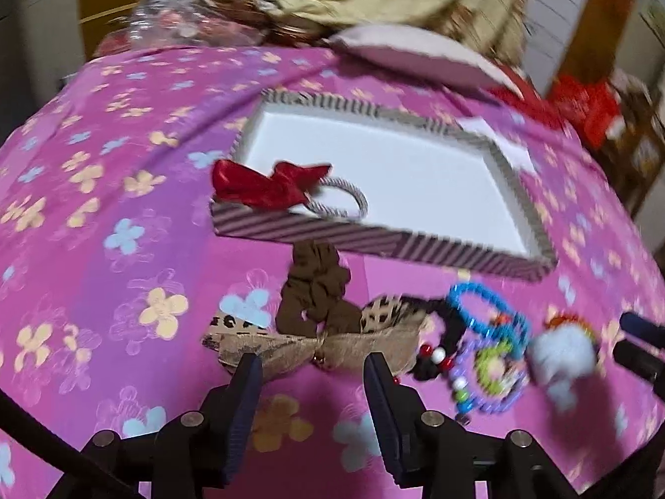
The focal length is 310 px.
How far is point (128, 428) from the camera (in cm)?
15.1
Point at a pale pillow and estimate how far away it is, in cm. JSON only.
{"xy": [401, 48], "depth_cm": 41.8}
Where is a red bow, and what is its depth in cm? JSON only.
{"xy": [235, 182], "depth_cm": 20.8}
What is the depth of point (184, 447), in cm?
6.3
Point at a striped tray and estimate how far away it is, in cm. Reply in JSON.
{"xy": [472, 216], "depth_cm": 30.0}
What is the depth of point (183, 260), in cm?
22.4
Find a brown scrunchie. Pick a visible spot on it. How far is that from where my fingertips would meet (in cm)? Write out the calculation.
Where the fingertips would meet: at (314, 362), depth ≈ 13.1 cm
Brown scrunchie: at (315, 286), depth ≈ 19.8 cm
Forward = object depth - fingertip depth = 19.8 - 13.1 = 6.7 cm
Right of the fingertips ≈ 0.1 cm
Down from the fingertips ≈ -3.2 cm
Total distance = √(forward² + right² + down²) = √(6.7² + 0.1² + (-3.2)²) = 7.4 cm
